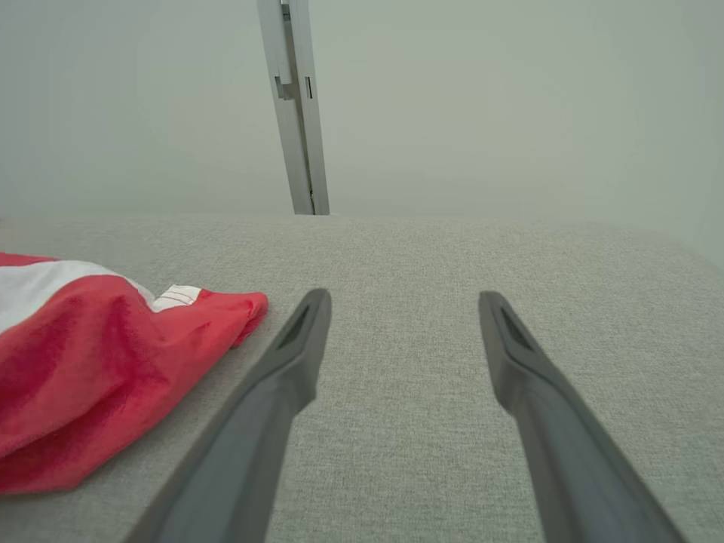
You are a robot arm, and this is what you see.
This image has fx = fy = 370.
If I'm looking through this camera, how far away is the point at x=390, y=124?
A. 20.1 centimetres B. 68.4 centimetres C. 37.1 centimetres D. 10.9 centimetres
B
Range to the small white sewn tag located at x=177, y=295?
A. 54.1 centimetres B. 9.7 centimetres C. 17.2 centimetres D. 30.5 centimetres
D
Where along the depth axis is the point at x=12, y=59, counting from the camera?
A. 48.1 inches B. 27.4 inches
B
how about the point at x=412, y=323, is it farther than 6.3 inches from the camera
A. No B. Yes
B
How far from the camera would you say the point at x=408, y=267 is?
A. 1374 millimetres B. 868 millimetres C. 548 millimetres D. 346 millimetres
D
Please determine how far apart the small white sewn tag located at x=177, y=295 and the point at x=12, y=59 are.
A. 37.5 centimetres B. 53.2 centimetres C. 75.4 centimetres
C
